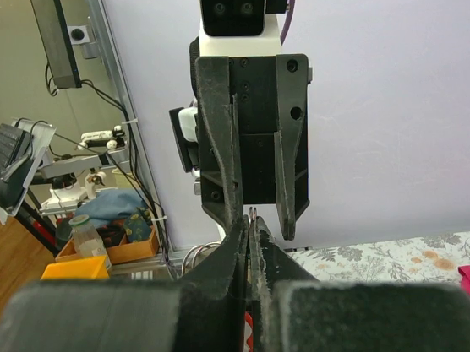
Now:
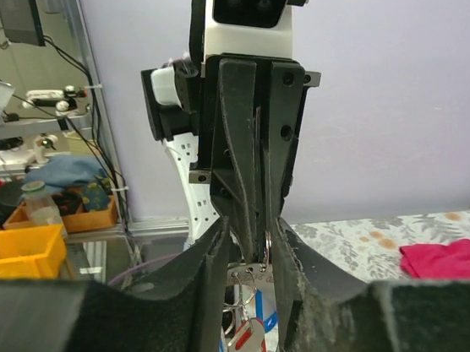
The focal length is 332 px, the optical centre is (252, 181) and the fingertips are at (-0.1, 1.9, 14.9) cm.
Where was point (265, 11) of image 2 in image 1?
[250, 17]
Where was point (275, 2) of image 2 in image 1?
[256, 5]
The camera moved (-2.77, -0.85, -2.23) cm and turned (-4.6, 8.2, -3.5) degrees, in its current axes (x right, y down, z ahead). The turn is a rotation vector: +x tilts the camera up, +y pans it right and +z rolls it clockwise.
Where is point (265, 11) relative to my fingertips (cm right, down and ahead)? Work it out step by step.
Match in image 1: (250, 17)
Lens distortion: small
Corrected for the turn = (250, 17) rotated by (4.6, -8.2, 3.5) degrees = (212, -21)
Disparity in x = 212 − 265 = -53 px
Pixels from centre = 212 − 252 = -40 px
Depth = (focal length × move right − pixels from centre × move ahead) ÷ disparity = (332 × (-2.77) − (-40) × (-2.23)) ÷ (-53) = (-919.64 − 89.2) ÷ (-53) = -1008.84 ÷ (-53) = 19.0 cm
Right of the camera = (x − centre x) × depth ÷ focal length = (265 − 252) × 19.0 ÷ 332 = 0.7 cm
Down from the camera = (y − centre y) × depth ÷ focal length = (11 − 181) × 19.0 ÷ 332 = -9.7 cm
Offset = (right, down, depth) − fingertips = (0.7, -9.7, 19.0) − (-0.1, 1.9, 14.9) = (0.8, -11.6, 4.1) cm
Would closing now pinch that exact spot? no
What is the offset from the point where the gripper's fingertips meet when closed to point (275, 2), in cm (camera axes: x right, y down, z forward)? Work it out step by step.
Match in image 1: (256, 5)
Lens distortion: small
Corrected for the turn = (256, 5) rotated by (4.6, -8.2, 3.5) degrees = (220, -33)
Disparity in x = 220 − 275 = -55 px
Pixels from centre = 220 − 252 = -32 px
Depth = (focal length × move right − pixels from centre × move ahead) ÷ disparity = (332 × (-2.77) − (-32) × (-2.23)) ÷ (-55) = (-919.64 − 71.36) ÷ (-55) = -991 ÷ (-55) = 18.0 cm
Right of the camera ≈ 1.2 cm
Down from the camera ≈ -9.9 cm
Offset = (right, down, depth) − fingertips = (1.2, -9.9, 18.0) − (-0.1, 1.9, 14.9) = (1.3, -11.8, 3.1) cm
Would closing now pinch that exact spot? no
